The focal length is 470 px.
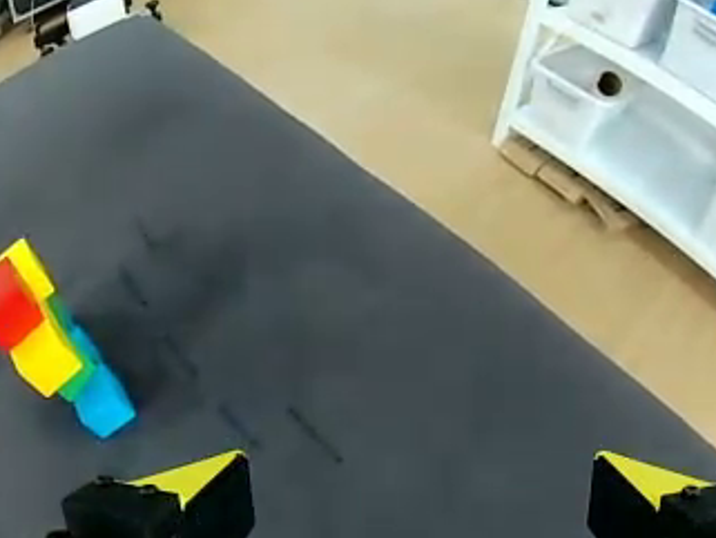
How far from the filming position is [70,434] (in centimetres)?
26.1

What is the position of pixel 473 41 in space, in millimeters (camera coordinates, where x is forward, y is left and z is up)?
(2090, -529, 1135)

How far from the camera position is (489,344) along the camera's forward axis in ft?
0.998

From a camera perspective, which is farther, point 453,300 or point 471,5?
point 471,5

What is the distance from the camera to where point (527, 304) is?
0.324m

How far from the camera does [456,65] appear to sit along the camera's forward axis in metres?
1.916

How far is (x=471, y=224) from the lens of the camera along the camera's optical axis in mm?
1336

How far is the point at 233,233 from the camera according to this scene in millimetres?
366

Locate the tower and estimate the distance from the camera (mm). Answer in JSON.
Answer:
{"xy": [39, 344], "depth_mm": 204}

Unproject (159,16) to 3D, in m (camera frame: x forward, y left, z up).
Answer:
(2.234, 1.179, 1.415)

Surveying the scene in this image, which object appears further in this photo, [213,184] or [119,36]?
[119,36]

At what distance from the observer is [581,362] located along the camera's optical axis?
29.3 cm

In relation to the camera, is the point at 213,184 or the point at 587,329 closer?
the point at 213,184

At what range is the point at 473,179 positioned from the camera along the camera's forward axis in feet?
4.776

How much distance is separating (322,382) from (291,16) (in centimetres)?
237.1

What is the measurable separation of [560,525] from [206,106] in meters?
0.505

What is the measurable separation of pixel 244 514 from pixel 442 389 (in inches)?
8.07

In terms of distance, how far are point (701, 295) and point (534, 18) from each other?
0.996m
